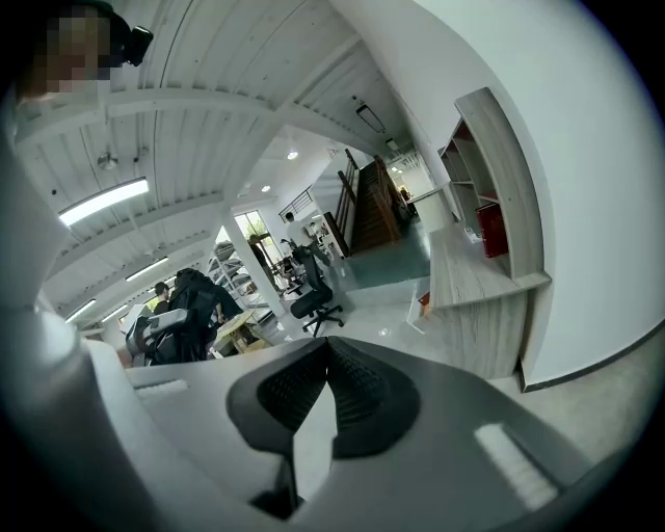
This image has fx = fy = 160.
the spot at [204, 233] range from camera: 147.3 in
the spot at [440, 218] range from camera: 60.3 in
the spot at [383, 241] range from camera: 141.0 in
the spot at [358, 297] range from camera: 85.8 in
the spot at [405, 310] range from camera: 65.5 in
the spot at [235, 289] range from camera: 130.2 in
